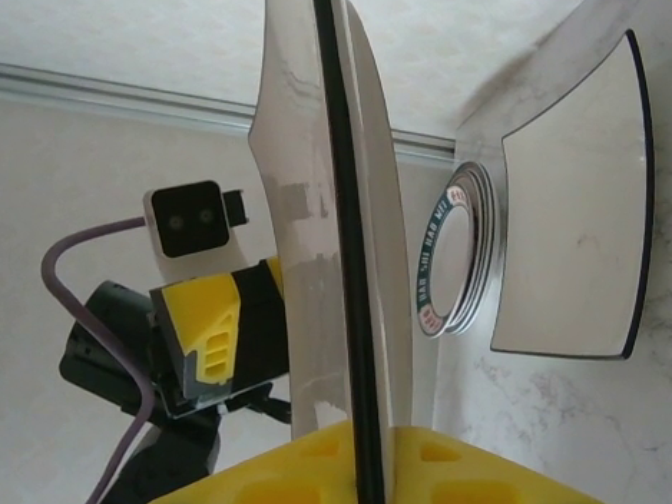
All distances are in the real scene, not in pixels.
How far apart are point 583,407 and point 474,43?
370 millimetres

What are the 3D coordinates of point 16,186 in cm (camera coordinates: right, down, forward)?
(-43.2, -8.9, 78.9)

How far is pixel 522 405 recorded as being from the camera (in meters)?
0.50

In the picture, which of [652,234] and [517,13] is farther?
[517,13]

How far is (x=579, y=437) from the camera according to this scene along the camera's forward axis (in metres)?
0.40

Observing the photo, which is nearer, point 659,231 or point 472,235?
point 659,231

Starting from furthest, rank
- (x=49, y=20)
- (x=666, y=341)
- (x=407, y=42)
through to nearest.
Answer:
(x=49, y=20)
(x=407, y=42)
(x=666, y=341)

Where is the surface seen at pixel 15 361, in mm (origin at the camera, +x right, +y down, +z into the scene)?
(-413, 141, 756)

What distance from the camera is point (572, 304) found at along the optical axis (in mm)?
428

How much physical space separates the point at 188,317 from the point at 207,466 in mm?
162

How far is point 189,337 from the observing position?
0.26 m

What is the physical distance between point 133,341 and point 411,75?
0.45 meters

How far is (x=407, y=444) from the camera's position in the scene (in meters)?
0.08

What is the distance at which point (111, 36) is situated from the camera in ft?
2.12

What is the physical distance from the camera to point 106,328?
36.9cm

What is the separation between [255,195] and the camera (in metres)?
0.84

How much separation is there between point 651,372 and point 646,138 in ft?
0.48

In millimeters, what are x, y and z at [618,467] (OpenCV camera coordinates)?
(182, 140, 354)

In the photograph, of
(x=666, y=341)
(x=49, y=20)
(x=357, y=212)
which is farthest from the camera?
(x=49, y=20)

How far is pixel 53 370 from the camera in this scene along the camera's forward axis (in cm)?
75.9

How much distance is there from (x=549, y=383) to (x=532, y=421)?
43 mm

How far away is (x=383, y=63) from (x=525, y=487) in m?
0.62

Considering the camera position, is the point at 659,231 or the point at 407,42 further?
the point at 407,42
